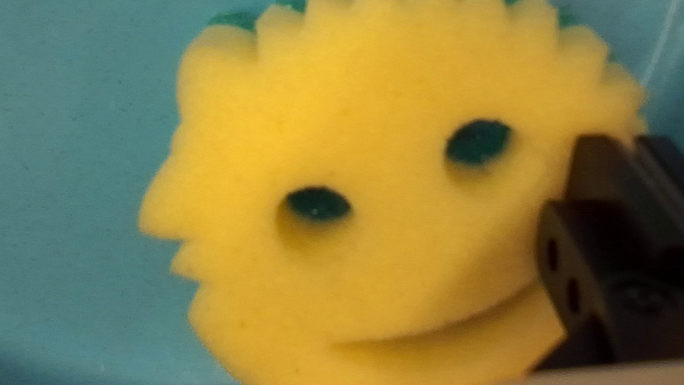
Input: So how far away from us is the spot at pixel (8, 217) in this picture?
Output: Roughly 19 cm.
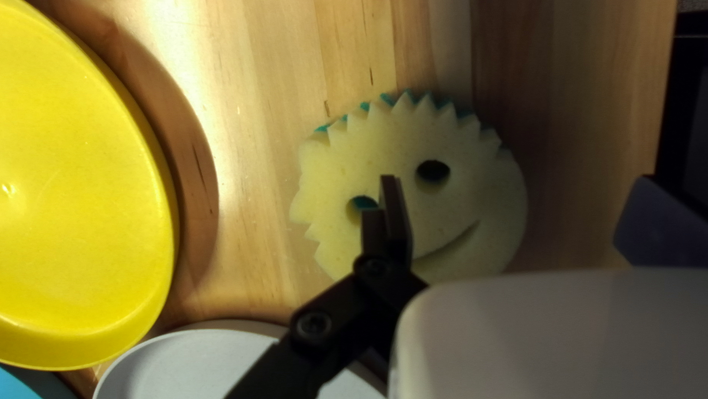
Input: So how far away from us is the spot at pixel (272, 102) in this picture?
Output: Roughly 20 cm.
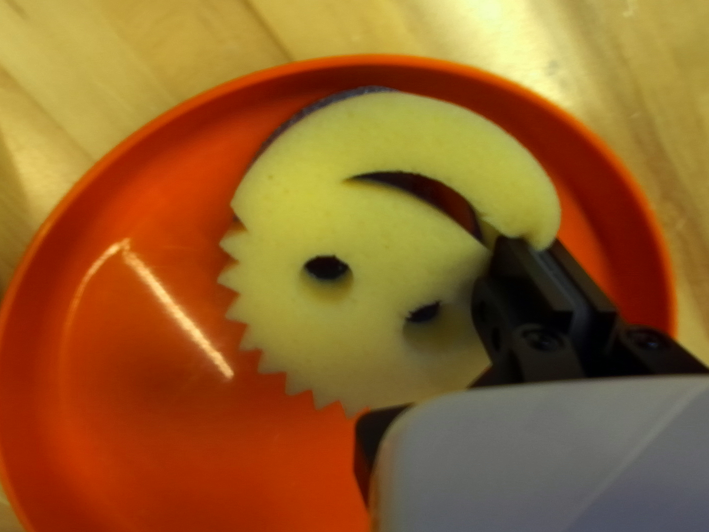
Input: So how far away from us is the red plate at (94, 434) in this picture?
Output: Roughly 20 cm.
